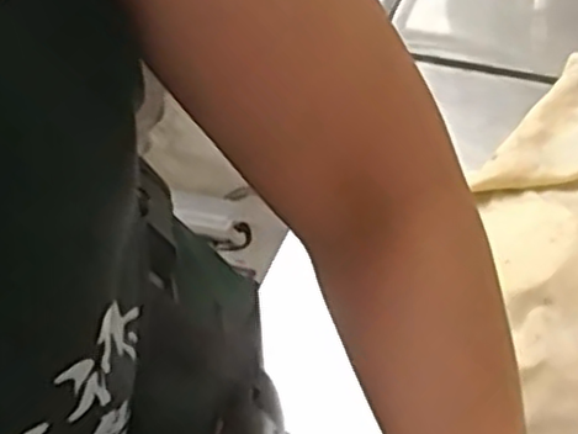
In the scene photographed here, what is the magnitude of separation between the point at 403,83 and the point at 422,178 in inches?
1.49

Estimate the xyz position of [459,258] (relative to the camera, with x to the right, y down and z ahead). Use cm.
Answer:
(7.0, 1.6, 32.6)

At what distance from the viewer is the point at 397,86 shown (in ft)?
1.054

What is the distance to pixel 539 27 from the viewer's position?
41.90 inches

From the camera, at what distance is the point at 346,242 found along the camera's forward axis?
327 mm

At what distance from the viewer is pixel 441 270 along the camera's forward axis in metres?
0.324

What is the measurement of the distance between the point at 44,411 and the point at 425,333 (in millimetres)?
137

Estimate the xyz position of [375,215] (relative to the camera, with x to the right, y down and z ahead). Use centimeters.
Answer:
(3.5, -0.1, 32.1)

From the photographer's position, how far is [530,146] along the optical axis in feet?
2.094

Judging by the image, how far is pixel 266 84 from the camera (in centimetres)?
30.8

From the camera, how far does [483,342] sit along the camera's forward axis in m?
0.324

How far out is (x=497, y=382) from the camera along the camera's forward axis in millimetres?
322

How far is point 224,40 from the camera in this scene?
29.7cm

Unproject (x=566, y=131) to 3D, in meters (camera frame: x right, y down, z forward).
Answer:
(0.232, -0.075, 0.651)

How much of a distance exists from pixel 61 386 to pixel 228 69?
0.122 meters
